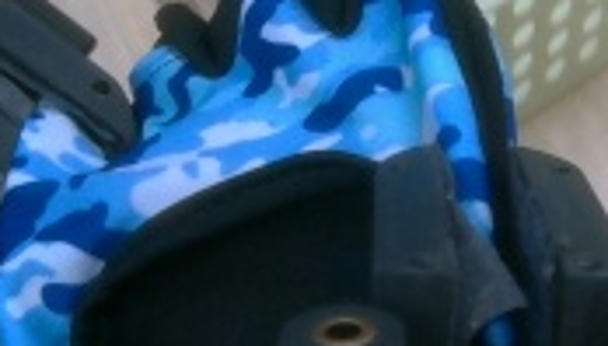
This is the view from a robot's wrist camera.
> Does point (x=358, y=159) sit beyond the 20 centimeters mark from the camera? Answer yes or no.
No
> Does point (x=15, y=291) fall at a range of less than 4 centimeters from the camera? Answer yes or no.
No
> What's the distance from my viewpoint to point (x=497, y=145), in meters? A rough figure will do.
0.09
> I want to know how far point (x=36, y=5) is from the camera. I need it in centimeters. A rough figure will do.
15
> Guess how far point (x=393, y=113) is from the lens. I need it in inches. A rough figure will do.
4
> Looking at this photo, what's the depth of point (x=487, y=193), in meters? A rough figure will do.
0.09
